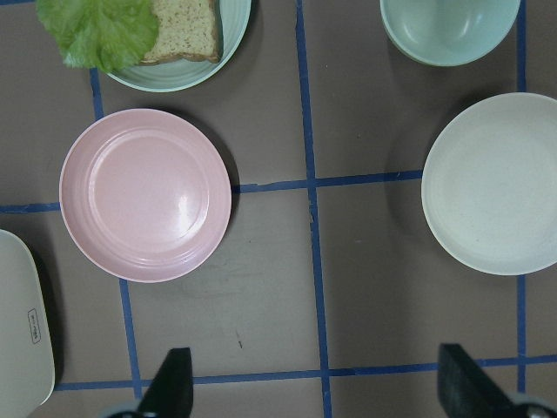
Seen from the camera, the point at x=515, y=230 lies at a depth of 0.468 meters.
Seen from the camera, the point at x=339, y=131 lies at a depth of 0.468 meters.
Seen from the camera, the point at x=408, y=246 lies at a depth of 0.483 meters.
